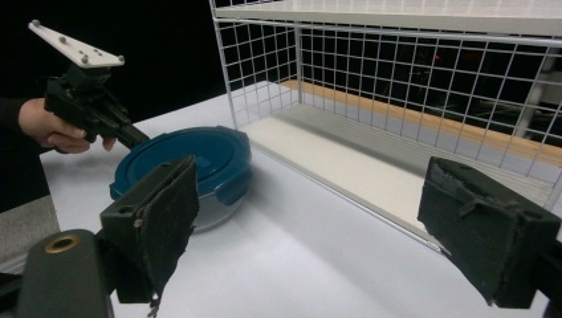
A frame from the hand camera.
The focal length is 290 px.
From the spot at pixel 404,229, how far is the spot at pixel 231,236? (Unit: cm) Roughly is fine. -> 18 cm
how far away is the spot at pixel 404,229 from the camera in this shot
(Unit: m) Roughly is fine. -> 0.29 m
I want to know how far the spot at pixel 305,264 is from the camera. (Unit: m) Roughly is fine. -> 0.27 m
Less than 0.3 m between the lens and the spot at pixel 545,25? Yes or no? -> Yes
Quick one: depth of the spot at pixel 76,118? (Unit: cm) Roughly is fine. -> 35 cm
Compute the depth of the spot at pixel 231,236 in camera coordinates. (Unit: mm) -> 306 mm
